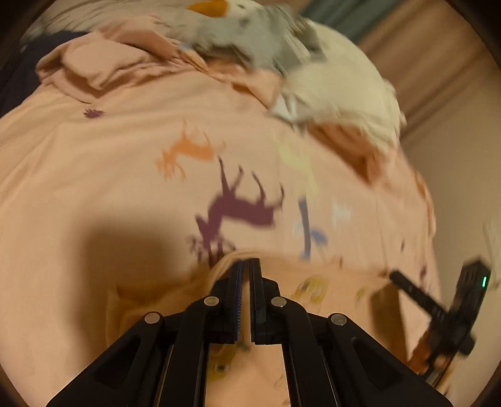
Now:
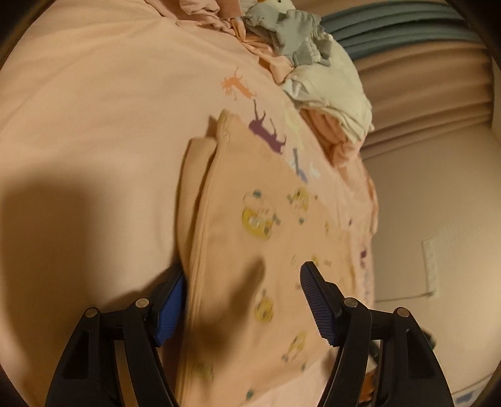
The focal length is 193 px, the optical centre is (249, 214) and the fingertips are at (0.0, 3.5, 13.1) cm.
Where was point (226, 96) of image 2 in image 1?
[166, 183]
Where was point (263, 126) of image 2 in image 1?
[238, 196]
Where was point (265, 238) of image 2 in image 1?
[221, 376]
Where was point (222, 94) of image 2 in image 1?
[159, 181]
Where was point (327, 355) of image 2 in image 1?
out of view
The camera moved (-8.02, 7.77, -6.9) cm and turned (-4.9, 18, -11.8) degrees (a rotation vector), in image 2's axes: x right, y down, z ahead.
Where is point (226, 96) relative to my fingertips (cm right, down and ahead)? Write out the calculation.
Same point in image 1: (166, 183)
Lens distortion: large, but it mostly cancels out here
Without the rotation = (166, 183) rotated by (4.9, -18, 11.8) degrees = (90, 129)
Shift in x = 90 − 226 = -136 px
Pixels from centre = 90 − 249 = -159 px
Depth = (focal length × move right − pixels from centre × move ahead) ÷ shift = (193 × (-8.02) − (-159) × (-6.9)) ÷ (-136) = (-1547.86 − 1097.1) ÷ (-136) = -2644.96 ÷ (-136) = 19.4 cm
Right of the camera ≈ -2.7 cm
Down from the camera ≈ -13.7 cm
From the fingertips = (right, down, depth) − fingertips = (-2.7, -13.7, 19.4) − (0.0, 3.5, 13.1) = (-2.7, -17.2, 6.3) cm
Is that point where the fingertips would close? no
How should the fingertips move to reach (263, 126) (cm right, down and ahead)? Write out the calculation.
Same point in image 1: (238, 196)
Lens distortion: small
Without the rotation = (238, 196) rotated by (4.9, -18, 11.8) degrees = (180, 169)
Shift in x = 180 − 263 = -83 px
Pixels from centre = 180 − 249 = -69 px
Depth = (focal length × move right − pixels from centre × move ahead) ÷ shift = (193 × (-8.02) − (-69) × (-6.9)) ÷ (-83) = (-1547.86 − 476.1) ÷ (-83) = -2023.96 ÷ (-83) = 24.4 cm
Right of the camera ≈ 1.9 cm
Down from the camera ≈ -12.0 cm
From the fingertips = (right, down, depth) − fingertips = (1.9, -12.0, 24.4) − (0.0, 3.5, 13.1) = (1.9, -15.5, 11.3) cm
Is that point where the fingertips would close? no
